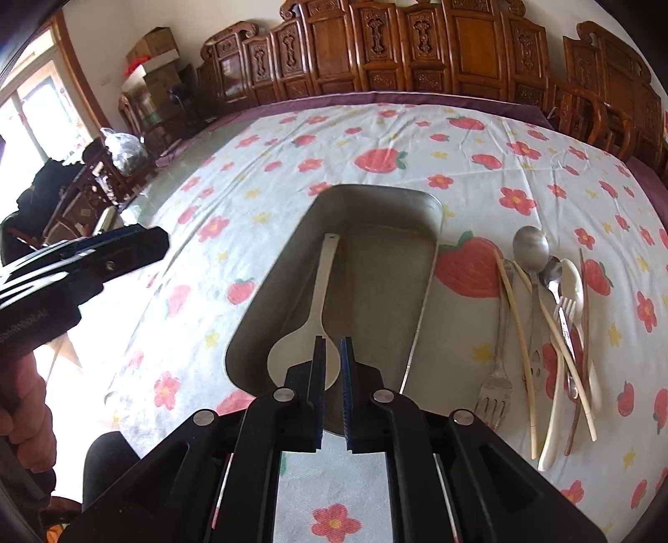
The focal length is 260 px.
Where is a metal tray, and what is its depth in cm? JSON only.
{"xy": [388, 229], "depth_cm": 26.8}
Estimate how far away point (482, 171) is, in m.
0.302
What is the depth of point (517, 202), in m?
0.256
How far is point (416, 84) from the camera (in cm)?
88.4
